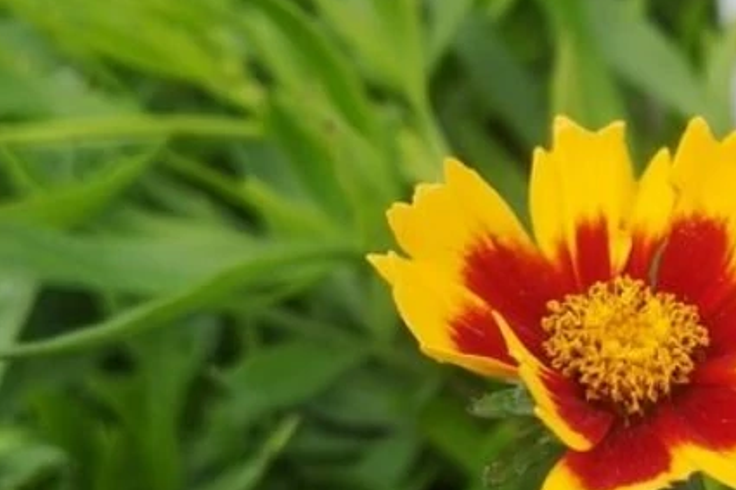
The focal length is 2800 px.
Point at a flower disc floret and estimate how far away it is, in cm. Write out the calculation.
Location: (624, 343)
Edge pixels: (542, 333), (703, 352)
Apparent span = √((703 − 542)² + (352 − 333)²) = 162 px
Actual span ≈ 1.7 cm
Depth = focal length × actual span / apparent span = 2800 × 1.7 / 162 = 29.4 cm
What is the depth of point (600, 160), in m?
0.300
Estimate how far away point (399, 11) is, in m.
0.408
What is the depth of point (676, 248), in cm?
30.5
